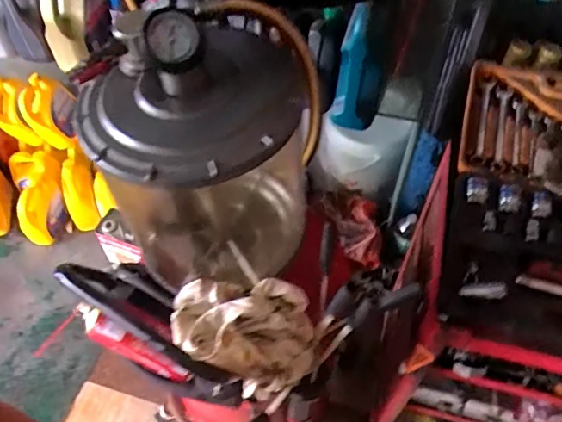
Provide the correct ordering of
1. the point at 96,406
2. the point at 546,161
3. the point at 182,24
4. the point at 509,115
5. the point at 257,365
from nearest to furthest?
the point at 182,24 → the point at 257,365 → the point at 546,161 → the point at 509,115 → the point at 96,406

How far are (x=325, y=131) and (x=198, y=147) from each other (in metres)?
1.30

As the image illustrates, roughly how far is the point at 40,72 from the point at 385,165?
1148 millimetres

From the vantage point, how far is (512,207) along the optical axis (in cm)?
85.8

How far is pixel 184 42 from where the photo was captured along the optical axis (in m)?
0.45

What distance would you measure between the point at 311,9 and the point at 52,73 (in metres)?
0.80

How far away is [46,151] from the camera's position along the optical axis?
1595 millimetres

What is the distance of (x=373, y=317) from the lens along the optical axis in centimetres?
140.4

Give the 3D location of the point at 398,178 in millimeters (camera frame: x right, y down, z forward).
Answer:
(413, -113, 1740)

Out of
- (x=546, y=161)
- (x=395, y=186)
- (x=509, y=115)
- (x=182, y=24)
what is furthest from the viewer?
(x=395, y=186)

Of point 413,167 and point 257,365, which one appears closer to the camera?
point 257,365

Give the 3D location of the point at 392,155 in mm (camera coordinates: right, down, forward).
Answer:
(382, -190, 1696)

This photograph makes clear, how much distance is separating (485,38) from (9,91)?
137.4 centimetres

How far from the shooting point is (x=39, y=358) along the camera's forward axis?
1.49 meters

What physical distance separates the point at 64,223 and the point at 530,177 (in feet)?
4.62

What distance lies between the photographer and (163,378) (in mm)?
703

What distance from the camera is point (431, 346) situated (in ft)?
2.64

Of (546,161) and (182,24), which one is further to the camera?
(546,161)

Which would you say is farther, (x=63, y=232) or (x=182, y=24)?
(x=63, y=232)

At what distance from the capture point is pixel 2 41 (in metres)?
1.20

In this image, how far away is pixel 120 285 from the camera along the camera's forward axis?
0.77 metres

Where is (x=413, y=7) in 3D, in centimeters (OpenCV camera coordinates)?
(31.1, -47.8, 116.4)

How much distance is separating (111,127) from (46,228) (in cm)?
134.7
